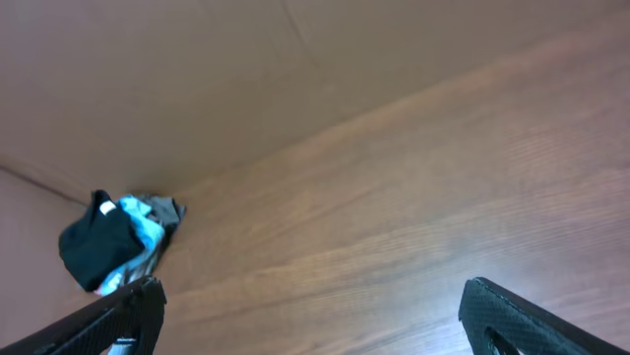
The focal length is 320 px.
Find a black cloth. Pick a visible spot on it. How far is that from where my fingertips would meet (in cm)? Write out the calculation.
Where the fingertips would meet: pixel (311, 293), depth: about 9.5 cm
Black cloth: pixel (99, 242), depth: about 76.6 cm
Ahead = object depth - fingertip depth = 76.6 - 9.5 = 67.1 cm
Right of the fingertips: about -51.3 cm
Down from the fingertips: about 12.5 cm
Total distance = sqrt(ahead^2 + right^2 + down^2) = sqrt(67.1^2 + (-51.3)^2 + 12.5^2) = 85.4 cm
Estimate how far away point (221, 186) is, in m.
0.929
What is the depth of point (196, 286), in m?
0.724
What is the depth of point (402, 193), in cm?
62.6
